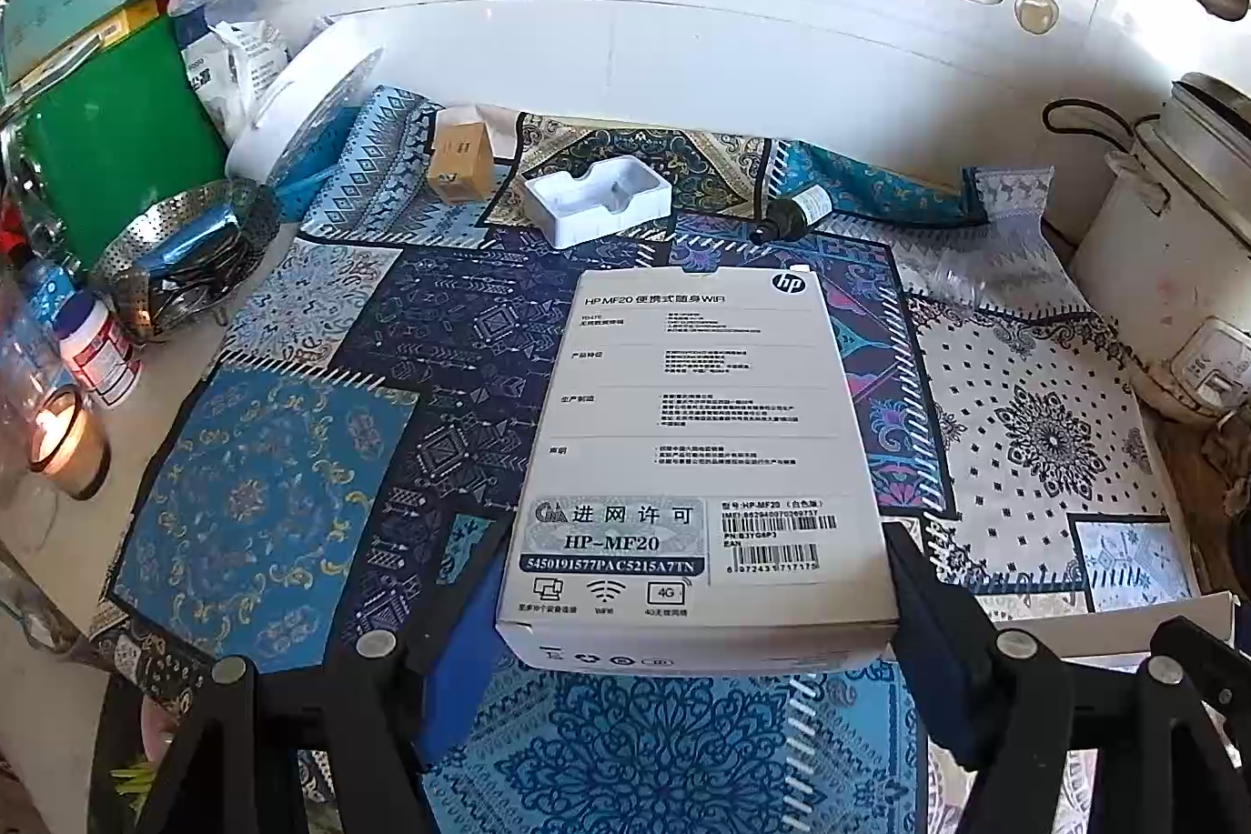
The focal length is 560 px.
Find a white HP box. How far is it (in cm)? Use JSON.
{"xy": [697, 439], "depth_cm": 12.1}
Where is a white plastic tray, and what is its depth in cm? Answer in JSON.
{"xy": [599, 200], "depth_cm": 44.0}
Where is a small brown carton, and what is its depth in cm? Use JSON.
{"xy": [460, 159], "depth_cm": 39.2}
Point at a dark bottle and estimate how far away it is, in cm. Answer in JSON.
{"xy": [792, 214], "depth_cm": 43.2}
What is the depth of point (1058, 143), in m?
0.434
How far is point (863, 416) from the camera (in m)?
0.345
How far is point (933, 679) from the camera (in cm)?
7.6
